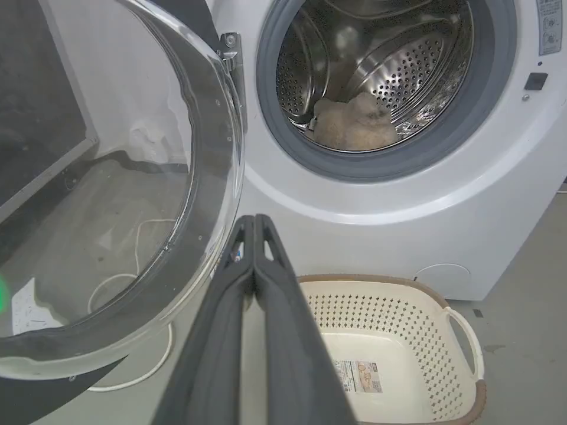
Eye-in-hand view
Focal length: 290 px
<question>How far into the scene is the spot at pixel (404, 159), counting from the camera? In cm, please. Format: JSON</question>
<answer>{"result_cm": 48.7}</answer>
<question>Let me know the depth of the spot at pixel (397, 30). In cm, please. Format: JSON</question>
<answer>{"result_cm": 67.9}</answer>
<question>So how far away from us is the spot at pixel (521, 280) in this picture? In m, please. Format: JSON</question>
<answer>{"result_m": 0.737}</answer>
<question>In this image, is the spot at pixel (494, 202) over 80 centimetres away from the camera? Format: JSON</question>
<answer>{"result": false}</answer>
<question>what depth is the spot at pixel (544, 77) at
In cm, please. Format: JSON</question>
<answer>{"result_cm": 38.7}</answer>
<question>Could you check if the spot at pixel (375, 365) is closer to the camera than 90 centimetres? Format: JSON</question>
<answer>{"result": true}</answer>
